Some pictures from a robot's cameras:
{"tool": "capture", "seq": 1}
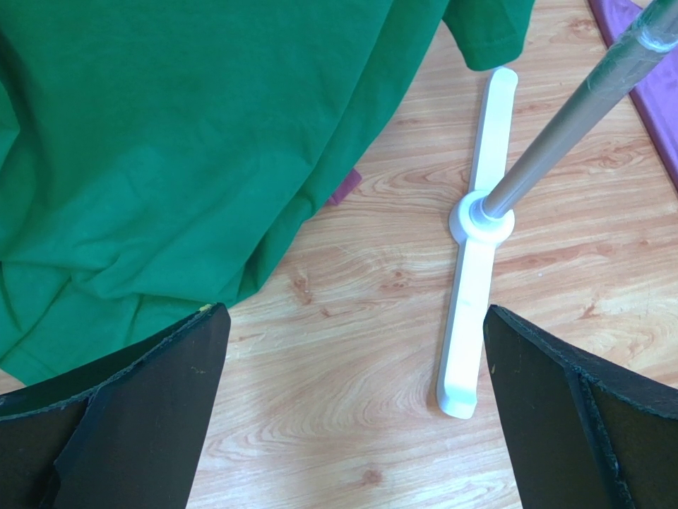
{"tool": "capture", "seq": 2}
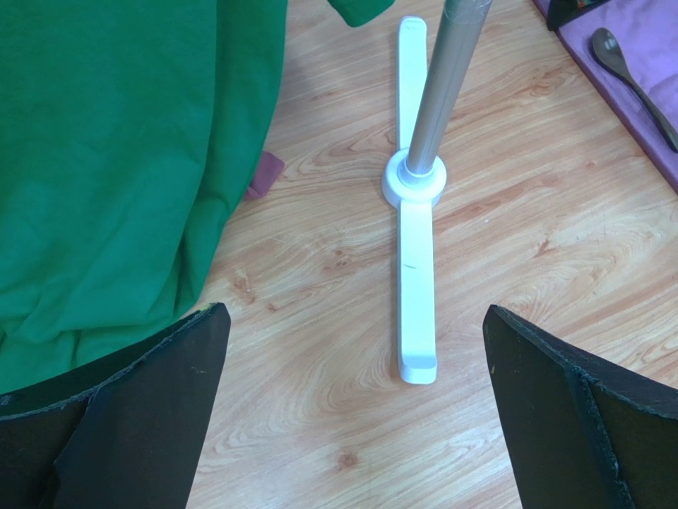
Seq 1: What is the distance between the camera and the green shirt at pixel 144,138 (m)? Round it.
Its depth is about 0.31 metres.
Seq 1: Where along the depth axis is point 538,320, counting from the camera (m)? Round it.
Maybe 0.43 metres.
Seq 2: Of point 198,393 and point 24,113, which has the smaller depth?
The closer one is point 198,393.
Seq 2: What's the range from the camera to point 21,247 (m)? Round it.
Roughly 0.33 metres.
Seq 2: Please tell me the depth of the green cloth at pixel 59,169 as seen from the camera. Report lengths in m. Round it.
Maybe 0.31 metres.
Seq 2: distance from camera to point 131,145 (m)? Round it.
I'd say 0.30 metres.
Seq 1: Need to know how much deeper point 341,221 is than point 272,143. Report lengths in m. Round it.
Around 0.13 metres deeper.
